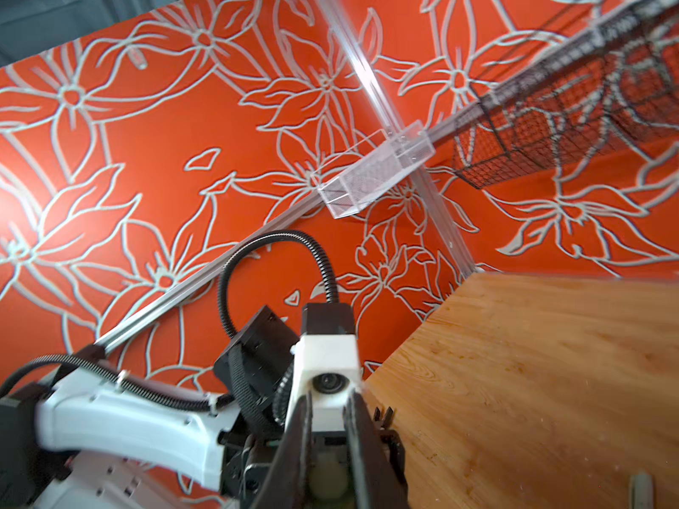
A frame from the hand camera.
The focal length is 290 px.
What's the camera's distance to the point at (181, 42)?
About 62.0 centimetres.
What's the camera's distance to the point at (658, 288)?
About 49.0 centimetres.
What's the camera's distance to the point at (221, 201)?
About 65.0 centimetres.
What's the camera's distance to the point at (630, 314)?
About 47.8 centimetres.
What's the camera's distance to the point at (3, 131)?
About 50.9 centimetres.
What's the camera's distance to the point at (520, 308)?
About 62.7 centimetres.
